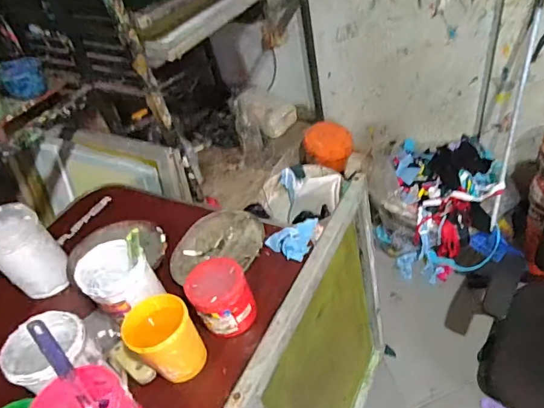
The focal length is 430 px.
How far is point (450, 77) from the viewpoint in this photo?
1.762 meters

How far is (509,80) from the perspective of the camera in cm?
157.5

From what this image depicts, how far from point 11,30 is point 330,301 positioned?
1314 millimetres

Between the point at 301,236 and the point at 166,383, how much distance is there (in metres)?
0.348

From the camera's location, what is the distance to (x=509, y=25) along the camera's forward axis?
1.470m

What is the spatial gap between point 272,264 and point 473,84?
4.372ft

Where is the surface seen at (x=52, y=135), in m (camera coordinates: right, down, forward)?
(-0.732, -0.229, 1.687)

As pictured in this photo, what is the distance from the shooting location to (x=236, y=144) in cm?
222.1

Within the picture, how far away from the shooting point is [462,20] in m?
1.607

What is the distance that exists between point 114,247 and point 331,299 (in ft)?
1.457

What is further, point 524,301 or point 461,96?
point 461,96

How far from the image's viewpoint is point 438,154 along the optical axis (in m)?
1.754

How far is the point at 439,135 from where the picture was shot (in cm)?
192.7

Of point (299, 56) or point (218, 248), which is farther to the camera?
point (299, 56)

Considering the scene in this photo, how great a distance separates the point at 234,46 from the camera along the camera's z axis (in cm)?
246.6

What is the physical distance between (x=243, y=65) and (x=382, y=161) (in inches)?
41.44

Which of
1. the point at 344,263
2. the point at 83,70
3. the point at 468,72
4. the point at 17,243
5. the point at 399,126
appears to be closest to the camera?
the point at 17,243

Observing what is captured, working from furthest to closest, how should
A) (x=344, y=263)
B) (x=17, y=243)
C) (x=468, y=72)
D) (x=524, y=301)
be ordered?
1. (x=468, y=72)
2. (x=524, y=301)
3. (x=344, y=263)
4. (x=17, y=243)

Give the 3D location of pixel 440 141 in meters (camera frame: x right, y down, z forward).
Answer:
(0.792, -0.295, 1.932)

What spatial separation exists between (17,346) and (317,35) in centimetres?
178.4

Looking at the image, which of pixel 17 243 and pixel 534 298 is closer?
pixel 17 243

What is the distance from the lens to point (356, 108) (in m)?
2.151

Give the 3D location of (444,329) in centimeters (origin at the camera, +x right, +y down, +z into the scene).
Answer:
(62.2, 45.2, 144.4)
